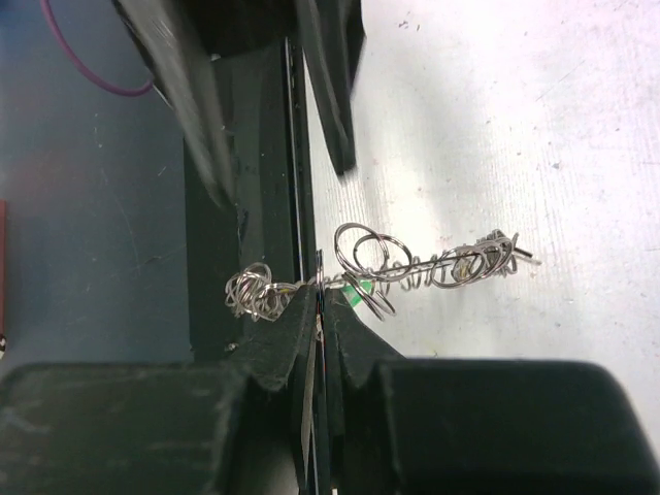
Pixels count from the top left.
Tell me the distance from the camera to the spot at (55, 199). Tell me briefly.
Its depth is about 0.554 m.
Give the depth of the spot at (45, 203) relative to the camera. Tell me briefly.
0.560 m, roughly.
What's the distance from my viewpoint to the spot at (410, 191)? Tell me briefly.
It's 0.380 m away.
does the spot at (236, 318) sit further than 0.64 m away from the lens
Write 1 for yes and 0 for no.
0
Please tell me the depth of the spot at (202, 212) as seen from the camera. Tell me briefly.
Maybe 0.463 m.
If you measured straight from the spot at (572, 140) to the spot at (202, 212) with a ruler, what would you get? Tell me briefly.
My estimate is 0.373 m.
